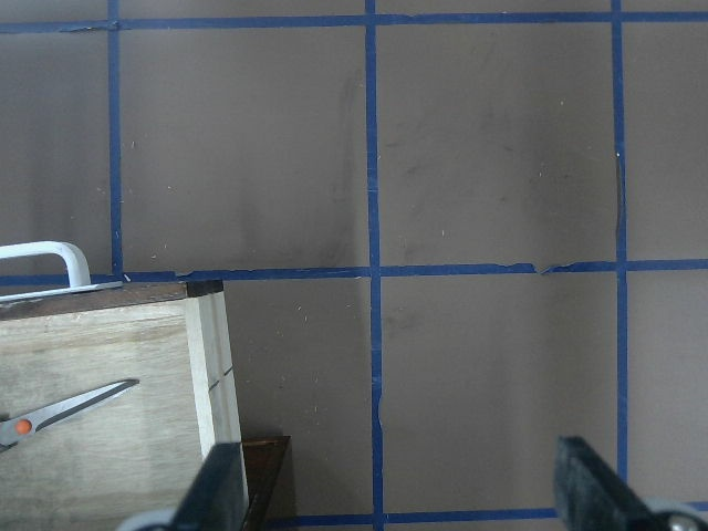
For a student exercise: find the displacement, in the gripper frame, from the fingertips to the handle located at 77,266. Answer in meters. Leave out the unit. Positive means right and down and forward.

-0.207, -0.038, 0.198

